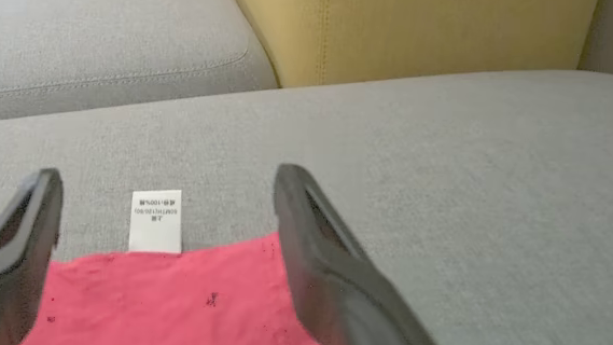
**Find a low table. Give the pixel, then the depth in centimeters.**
can't see any low table

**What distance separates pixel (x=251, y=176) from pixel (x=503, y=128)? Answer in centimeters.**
17.6

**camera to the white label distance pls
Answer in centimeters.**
28.0

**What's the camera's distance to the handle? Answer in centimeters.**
not found

